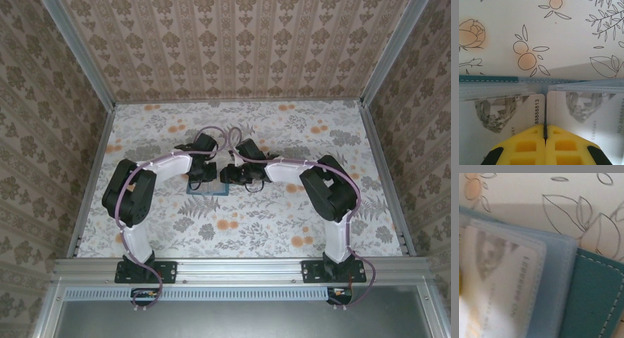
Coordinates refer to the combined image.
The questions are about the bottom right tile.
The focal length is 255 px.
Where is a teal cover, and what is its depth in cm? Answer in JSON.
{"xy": [597, 315], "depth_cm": 9.8}
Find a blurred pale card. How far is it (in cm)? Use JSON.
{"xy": [490, 315], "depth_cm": 11.9}
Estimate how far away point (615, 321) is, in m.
0.10
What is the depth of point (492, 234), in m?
0.12
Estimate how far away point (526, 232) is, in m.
0.11
